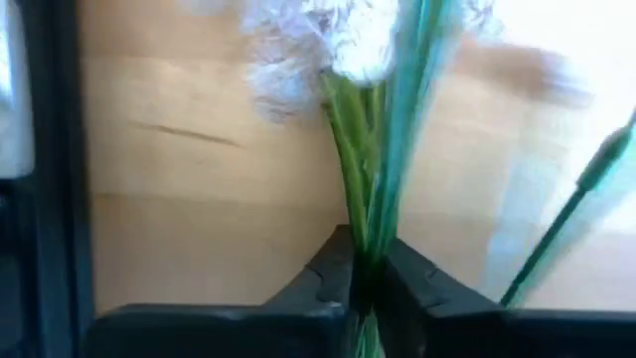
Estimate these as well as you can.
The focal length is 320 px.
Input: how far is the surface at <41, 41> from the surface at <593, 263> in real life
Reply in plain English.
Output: A straight line from the surface at <593, 263> to the surface at <41, 41> would be 7.7 in long.
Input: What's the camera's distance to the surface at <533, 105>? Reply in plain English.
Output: From the lens, the surface at <533, 105> is about 4.0 in away.
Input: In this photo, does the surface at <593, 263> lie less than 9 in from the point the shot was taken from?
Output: Yes
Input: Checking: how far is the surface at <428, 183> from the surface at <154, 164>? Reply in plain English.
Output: Between the surface at <428, 183> and the surface at <154, 164>, the distance is 3.8 in.
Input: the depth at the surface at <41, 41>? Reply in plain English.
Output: The camera's distance to the surface at <41, 41> comes out to 4.0 in.
